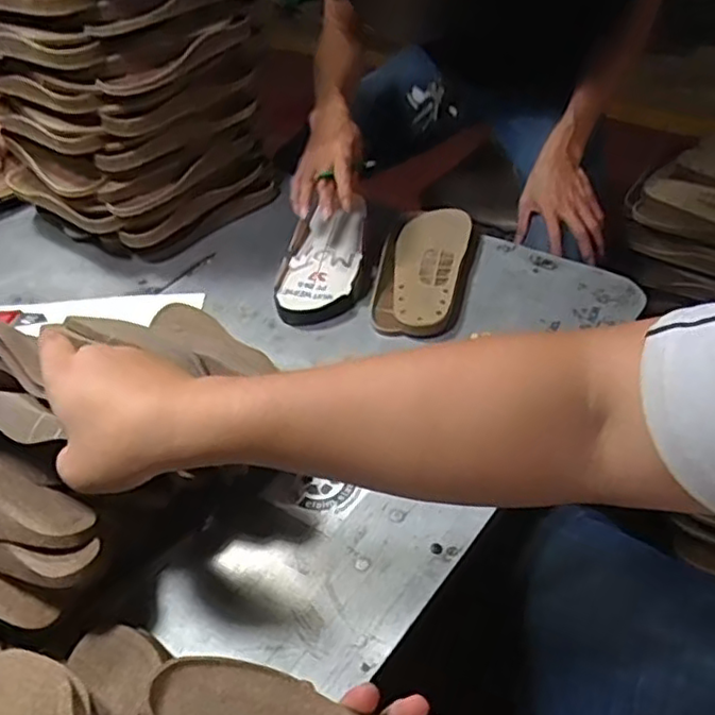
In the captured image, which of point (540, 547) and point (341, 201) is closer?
point (540, 547)

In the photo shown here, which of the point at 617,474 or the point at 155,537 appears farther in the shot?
the point at 155,537

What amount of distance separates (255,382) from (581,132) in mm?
726

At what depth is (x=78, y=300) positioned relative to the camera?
94.3 cm

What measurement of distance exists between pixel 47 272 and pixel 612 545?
0.842m

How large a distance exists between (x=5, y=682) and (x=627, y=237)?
3.345ft

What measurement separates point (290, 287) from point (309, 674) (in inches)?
19.10

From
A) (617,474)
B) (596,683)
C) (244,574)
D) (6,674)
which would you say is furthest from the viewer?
(244,574)

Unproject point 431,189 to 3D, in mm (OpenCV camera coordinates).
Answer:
(156, -344, 1436)

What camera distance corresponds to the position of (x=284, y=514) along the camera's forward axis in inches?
25.68

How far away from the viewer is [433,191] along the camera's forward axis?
4.726 feet

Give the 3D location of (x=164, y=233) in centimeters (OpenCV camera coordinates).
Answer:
(-25.9, -16.5, 94.7)

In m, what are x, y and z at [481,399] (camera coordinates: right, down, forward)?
(0.073, 0.025, 0.393)

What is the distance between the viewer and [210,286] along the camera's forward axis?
37.02 inches

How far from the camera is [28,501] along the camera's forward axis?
1.783 ft

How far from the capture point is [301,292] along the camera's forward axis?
2.844ft

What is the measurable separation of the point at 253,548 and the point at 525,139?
807 millimetres

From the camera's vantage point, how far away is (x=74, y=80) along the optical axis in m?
0.821

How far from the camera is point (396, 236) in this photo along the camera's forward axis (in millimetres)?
937

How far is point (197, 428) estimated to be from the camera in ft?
1.414

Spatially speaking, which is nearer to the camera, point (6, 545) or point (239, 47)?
point (6, 545)

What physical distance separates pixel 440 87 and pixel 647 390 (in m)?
0.968

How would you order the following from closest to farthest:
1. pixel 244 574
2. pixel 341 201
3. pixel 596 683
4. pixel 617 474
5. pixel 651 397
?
1. pixel 651 397
2. pixel 617 474
3. pixel 596 683
4. pixel 244 574
5. pixel 341 201
